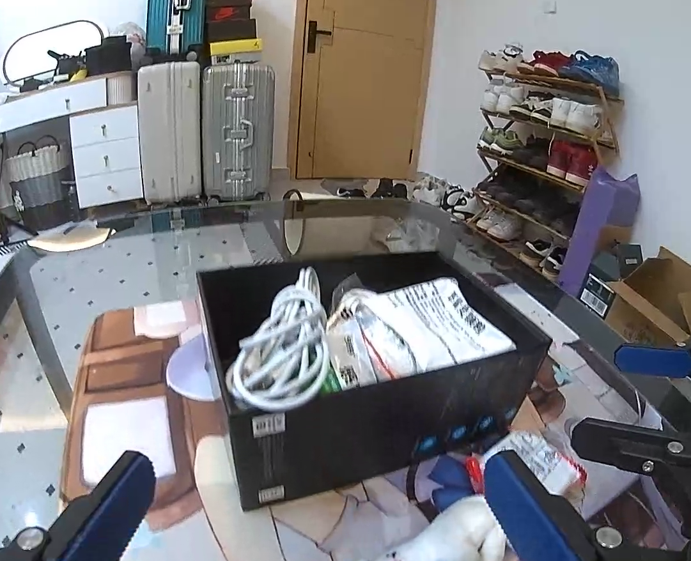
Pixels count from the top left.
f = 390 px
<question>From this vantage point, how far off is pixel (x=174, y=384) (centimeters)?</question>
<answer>23.6 centimeters.</answer>
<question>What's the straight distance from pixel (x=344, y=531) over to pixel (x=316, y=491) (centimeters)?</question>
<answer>2.6 centimeters.</answer>
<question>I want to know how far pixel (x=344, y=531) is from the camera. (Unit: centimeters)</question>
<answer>16.1 centimeters.</answer>
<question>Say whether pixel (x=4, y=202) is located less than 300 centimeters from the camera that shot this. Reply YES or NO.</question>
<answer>YES.</answer>
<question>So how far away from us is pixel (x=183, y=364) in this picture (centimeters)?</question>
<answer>25.4 centimeters.</answer>
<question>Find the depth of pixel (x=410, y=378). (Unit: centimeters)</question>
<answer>15.9 centimeters.</answer>
